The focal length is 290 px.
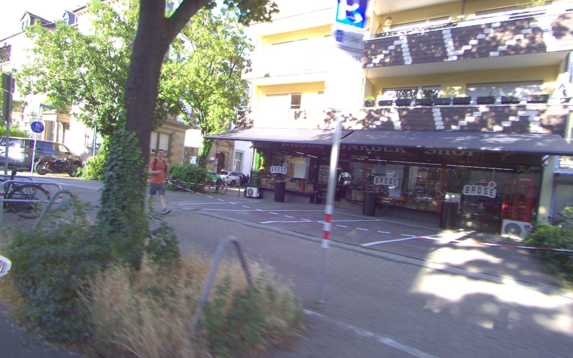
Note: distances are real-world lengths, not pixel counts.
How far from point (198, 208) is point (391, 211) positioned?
8249 millimetres

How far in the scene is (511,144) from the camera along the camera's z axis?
8260 millimetres

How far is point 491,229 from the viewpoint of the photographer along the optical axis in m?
11.2

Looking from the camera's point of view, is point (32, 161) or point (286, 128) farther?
point (32, 161)

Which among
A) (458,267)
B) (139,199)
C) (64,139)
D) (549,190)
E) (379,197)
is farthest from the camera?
(64,139)

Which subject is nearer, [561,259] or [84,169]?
[561,259]

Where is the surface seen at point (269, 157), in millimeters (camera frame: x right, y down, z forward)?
(-1114, -1678, 17656)

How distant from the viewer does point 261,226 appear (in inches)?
315

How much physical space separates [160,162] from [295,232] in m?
4.19

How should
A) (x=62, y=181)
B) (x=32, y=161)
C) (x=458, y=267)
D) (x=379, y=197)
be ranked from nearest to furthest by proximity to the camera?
(x=458, y=267), (x=379, y=197), (x=62, y=181), (x=32, y=161)

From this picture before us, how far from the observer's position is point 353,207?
1400cm

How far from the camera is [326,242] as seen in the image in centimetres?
695

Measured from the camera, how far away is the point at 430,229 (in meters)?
10.4

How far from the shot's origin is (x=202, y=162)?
1700cm

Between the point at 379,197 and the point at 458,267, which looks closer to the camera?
the point at 458,267

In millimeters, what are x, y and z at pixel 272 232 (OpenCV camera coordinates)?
(-381, 1099, 7448)

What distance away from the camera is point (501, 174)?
51.4 feet

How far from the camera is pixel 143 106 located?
3.82 m

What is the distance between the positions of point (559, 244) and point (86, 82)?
80.0 ft

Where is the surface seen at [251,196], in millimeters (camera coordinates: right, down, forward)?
(-2028, 490, 16539)

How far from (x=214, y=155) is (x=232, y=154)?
2.69m

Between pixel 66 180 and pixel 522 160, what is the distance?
69.0ft

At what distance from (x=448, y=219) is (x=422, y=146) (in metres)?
3.57
